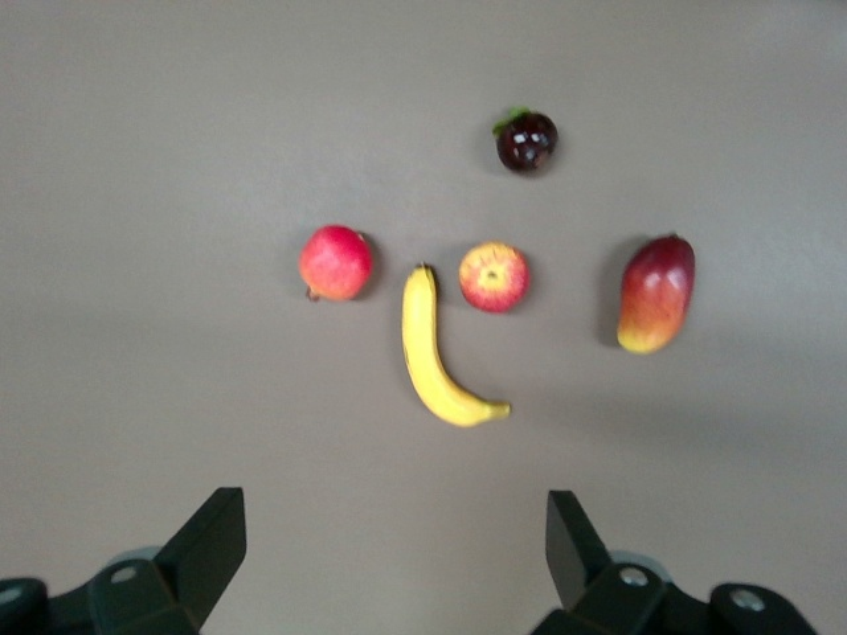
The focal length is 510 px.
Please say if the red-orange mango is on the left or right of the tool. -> right
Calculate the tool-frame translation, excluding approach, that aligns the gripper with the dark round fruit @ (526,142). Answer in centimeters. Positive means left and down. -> -11, -21
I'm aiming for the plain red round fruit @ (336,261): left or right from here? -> left
